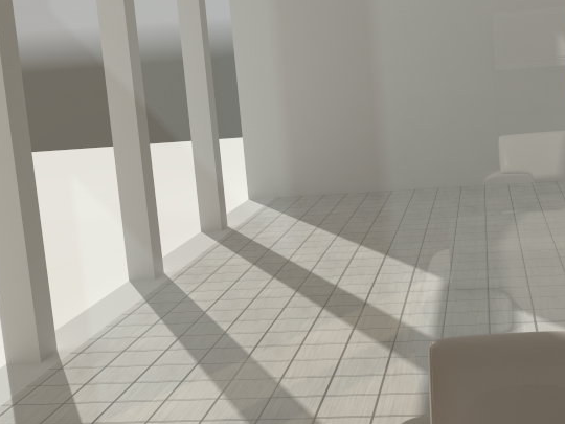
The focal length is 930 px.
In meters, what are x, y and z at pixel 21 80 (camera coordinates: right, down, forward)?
(-0.85, -0.43, 3.11)

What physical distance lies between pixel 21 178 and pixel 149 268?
0.52 m

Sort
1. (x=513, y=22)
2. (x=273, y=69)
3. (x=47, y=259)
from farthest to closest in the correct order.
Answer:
(x=47, y=259), (x=273, y=69), (x=513, y=22)

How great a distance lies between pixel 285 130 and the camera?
2960 millimetres

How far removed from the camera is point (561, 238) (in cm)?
284

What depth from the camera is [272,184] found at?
3.00 metres

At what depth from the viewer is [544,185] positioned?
282 cm

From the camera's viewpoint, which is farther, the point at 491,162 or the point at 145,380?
the point at 145,380

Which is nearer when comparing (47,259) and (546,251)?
(546,251)

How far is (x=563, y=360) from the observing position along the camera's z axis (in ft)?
6.76

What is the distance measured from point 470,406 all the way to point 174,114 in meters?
1.44

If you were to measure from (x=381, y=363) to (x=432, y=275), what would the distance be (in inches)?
13.5

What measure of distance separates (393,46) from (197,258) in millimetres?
945

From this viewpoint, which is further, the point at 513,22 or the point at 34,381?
the point at 34,381

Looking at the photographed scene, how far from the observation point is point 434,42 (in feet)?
9.22

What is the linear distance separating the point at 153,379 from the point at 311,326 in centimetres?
58

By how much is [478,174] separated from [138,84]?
1.13 meters

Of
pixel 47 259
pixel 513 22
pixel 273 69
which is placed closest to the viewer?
pixel 513 22

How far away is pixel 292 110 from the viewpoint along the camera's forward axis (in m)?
2.94

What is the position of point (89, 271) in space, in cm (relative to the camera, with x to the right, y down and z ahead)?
(-64, 20, 319)

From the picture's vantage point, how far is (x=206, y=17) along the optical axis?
2.95 meters

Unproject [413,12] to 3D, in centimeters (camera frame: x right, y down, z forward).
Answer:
(40, -61, 281)

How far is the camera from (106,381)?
3247mm
